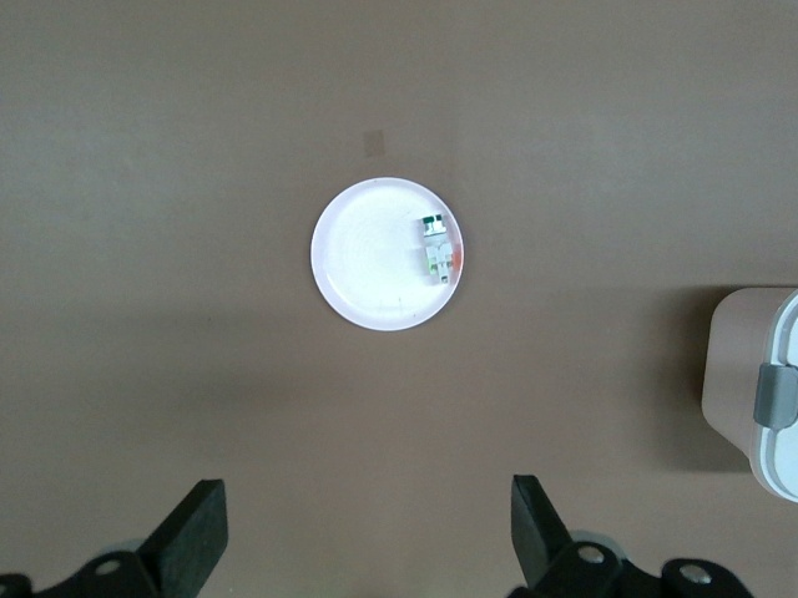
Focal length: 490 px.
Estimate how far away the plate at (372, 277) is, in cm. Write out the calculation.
Real size ≈ 18.6 cm
Edges: (387, 178), (387, 330)
Size in pixels = 330 − 178 = 152 px
Distance = focal length × real size ÷ size in pixels = 490 × 18.6 ÷ 152 = 60.0 cm
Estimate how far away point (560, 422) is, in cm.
64.3
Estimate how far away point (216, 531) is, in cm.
14.3
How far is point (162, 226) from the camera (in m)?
0.591
